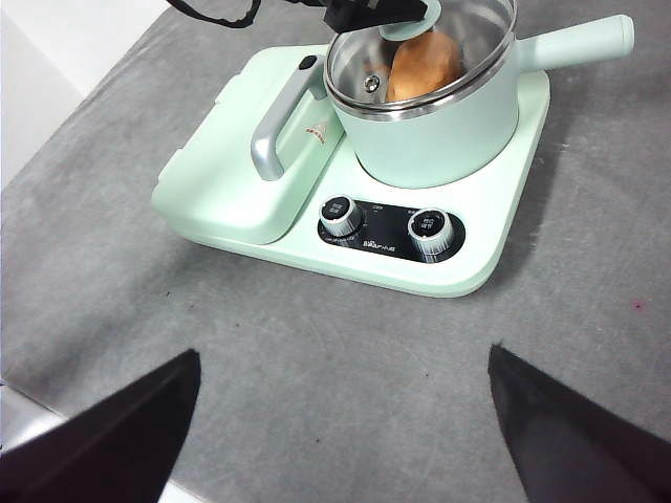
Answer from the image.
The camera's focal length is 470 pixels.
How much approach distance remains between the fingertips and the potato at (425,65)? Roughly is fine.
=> about 12in
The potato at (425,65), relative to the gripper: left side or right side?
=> right
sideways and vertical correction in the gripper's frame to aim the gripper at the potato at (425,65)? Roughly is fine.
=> 3in right / 3in up
